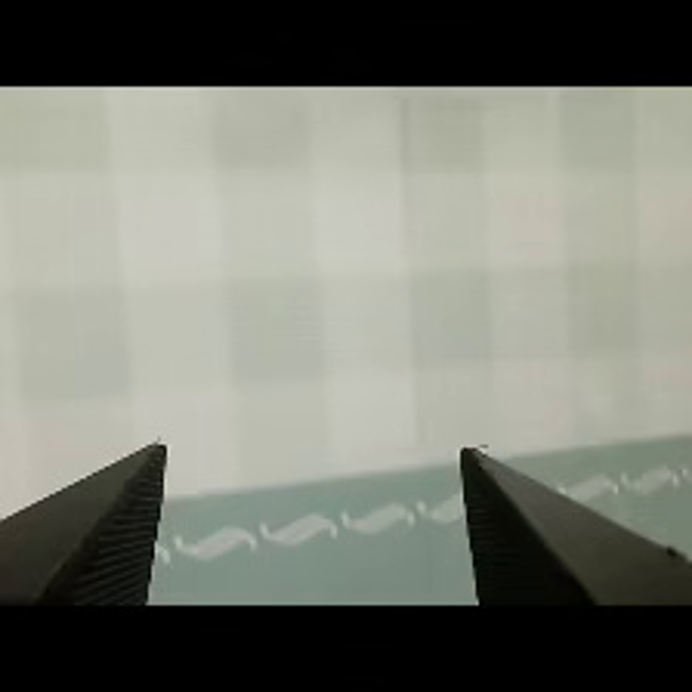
<question>Guess how far the point at (430, 186) is from the lens. Reply in plain English.</question>
<answer>Approximately 31.1 cm.</answer>
<question>In this picture, how far from the camera is the point at (335, 443)? Reply in plain English.</question>
<answer>About 30.6 cm from the camera.</answer>
<question>Work out how far the point at (452, 492) is from the camera's viewpoint. Reply in plain English.</question>
<answer>32.2 cm from the camera.</answer>
<question>Which lies at the greater depth: the point at (526, 554) or the point at (647, 449)? Reply in plain English.</question>
<answer>Probably the point at (647, 449).</answer>
